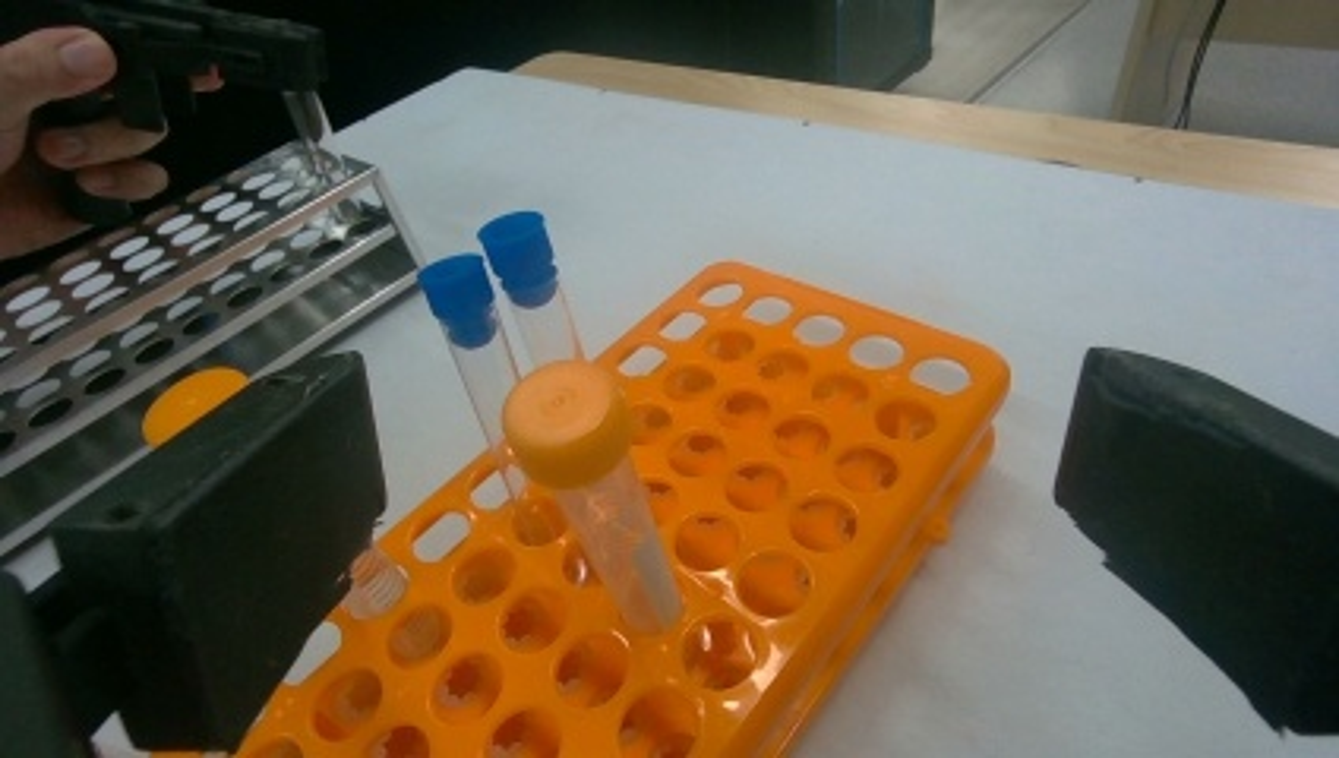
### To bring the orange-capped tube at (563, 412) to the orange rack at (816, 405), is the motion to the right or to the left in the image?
Right.

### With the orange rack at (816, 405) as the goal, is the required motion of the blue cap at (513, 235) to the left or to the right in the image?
Right.

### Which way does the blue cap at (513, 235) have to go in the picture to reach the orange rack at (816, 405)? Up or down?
Down.

